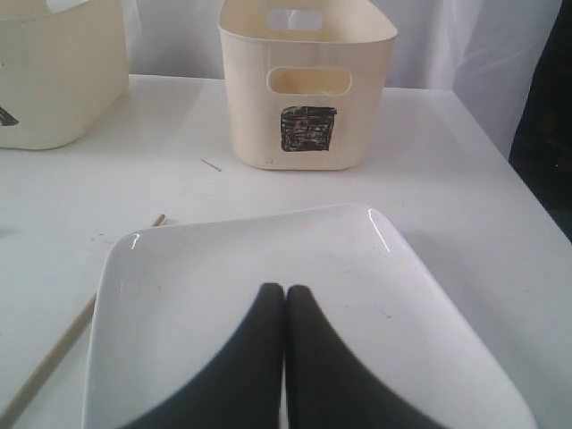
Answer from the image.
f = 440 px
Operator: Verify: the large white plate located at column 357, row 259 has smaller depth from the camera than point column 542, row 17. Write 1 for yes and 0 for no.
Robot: 1
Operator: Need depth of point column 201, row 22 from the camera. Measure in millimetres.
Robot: Looks like 732 mm.
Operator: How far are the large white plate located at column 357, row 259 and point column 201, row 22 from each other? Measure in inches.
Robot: Somewhere around 20.8 in.
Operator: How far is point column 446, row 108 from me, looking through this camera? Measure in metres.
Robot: Roughly 0.677 m.
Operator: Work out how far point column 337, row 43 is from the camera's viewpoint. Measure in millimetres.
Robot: I'd say 367 mm.
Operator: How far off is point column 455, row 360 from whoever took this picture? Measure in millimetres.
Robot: Approximately 297 mm.
